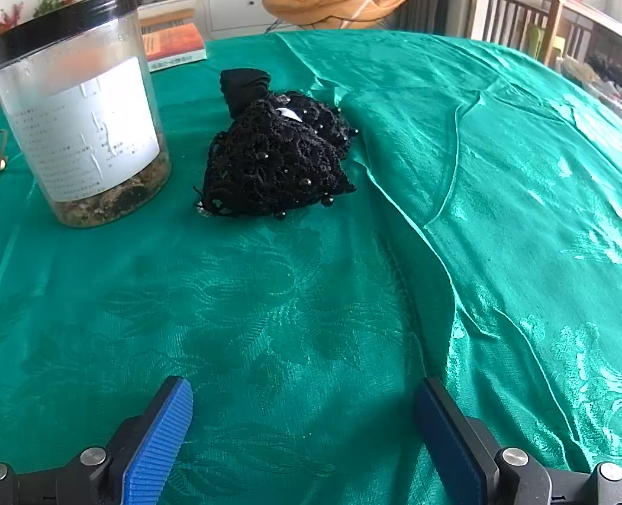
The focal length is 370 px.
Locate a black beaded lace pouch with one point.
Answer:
(278, 158)

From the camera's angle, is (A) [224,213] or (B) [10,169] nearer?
(A) [224,213]

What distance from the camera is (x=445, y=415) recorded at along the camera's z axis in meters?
0.09

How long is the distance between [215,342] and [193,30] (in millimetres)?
459

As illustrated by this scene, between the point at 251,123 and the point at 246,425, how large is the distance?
131 millimetres

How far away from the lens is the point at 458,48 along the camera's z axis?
1.507 feet

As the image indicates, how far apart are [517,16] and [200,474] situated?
7.859 ft

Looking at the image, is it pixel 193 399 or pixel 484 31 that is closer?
pixel 193 399

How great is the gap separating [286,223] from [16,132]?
0.496ft

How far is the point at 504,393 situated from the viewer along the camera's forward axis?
0.11 metres

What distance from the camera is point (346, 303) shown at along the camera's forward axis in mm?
144

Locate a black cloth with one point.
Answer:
(244,84)

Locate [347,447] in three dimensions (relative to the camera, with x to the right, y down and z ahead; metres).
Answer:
(0.012, 0.061, 0.103)

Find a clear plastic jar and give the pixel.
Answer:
(79, 108)

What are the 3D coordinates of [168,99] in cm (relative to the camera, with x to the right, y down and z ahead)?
(-12.6, -14.0, 29.1)

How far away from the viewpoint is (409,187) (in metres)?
0.20

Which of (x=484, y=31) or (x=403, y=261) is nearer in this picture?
(x=403, y=261)

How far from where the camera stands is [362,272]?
0.15m

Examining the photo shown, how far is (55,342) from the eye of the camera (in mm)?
127

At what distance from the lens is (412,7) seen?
2018 millimetres
